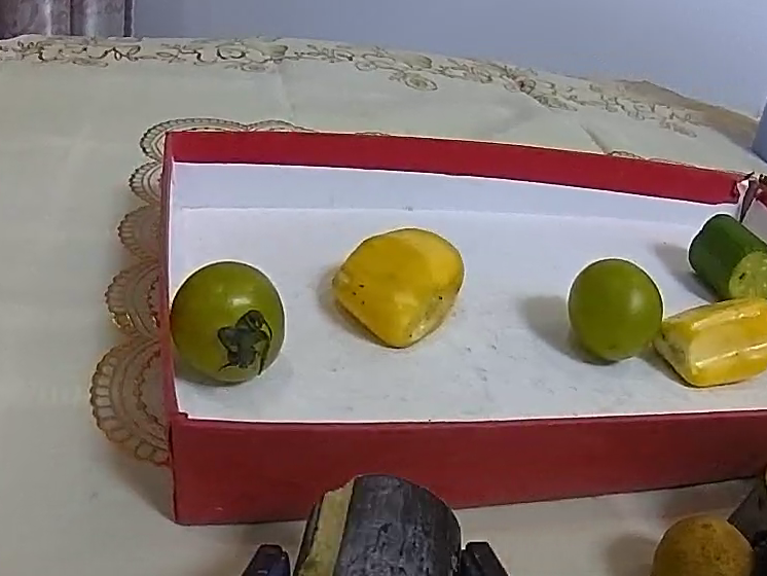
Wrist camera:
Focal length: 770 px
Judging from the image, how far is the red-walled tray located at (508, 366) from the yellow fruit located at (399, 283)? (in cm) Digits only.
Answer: 4.7
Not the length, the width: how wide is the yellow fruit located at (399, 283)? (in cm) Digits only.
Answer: 3.9
